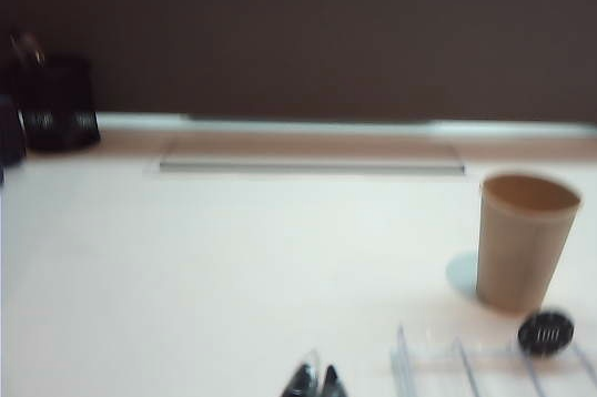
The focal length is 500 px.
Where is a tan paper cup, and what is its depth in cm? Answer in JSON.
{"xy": [536, 230], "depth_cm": 34.7}
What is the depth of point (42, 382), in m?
0.311
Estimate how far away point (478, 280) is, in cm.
40.5
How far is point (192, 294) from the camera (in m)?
0.393
